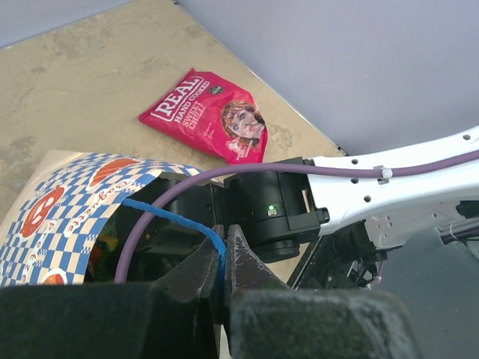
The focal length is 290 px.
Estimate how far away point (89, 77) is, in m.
0.587
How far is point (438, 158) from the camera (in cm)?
23.7
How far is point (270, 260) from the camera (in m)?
0.252
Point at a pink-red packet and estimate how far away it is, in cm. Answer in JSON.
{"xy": [206, 112], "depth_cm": 58.3}
